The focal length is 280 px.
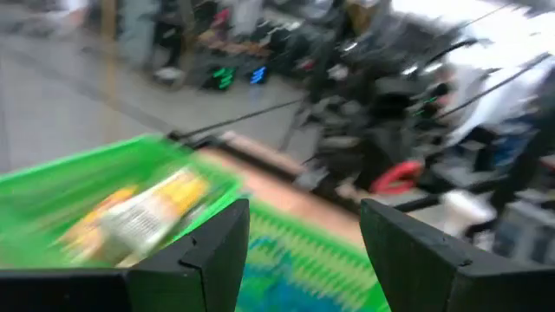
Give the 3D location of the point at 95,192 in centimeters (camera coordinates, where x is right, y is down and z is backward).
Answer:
(-15.6, 2.9, -23.6)

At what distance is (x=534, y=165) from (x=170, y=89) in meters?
4.203

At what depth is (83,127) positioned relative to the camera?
236.3 cm

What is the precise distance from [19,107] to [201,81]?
8.902 feet

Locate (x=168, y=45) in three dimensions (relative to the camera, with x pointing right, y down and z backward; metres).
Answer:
(-1.746, -1.782, -4.389)

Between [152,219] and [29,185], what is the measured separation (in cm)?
8.5

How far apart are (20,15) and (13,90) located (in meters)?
2.687

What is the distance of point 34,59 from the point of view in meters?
3.378

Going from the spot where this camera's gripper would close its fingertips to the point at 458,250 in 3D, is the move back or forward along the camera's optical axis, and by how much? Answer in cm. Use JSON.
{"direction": "back", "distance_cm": 4.5}

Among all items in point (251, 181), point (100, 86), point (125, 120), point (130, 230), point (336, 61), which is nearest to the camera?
point (130, 230)

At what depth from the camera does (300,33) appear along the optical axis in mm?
5535

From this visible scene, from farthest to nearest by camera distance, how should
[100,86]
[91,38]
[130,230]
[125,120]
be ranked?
[91,38]
[100,86]
[125,120]
[130,230]

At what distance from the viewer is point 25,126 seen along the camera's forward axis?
2101mm

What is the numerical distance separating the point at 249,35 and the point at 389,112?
5723mm

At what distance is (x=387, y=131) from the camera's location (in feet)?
1.183

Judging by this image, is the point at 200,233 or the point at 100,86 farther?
the point at 100,86

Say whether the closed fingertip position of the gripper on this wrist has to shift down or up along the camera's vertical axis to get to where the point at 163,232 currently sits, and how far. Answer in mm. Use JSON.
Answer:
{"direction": "down", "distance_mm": 29}

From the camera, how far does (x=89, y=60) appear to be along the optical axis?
402.7cm

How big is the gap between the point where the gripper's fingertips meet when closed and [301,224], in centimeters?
12.6

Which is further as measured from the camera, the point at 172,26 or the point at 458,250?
the point at 172,26

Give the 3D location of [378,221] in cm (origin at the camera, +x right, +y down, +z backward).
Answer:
(3.1, 2.0, -8.9)

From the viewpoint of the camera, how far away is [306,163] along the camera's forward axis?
2.884 feet

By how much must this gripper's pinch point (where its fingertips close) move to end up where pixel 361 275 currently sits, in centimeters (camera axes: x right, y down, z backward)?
(5.5, 7.4, -11.5)

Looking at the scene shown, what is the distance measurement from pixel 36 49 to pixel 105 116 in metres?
2.149

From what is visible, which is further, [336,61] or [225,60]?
[225,60]

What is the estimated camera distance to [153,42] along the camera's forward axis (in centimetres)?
433.0

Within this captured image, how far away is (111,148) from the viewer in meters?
0.242
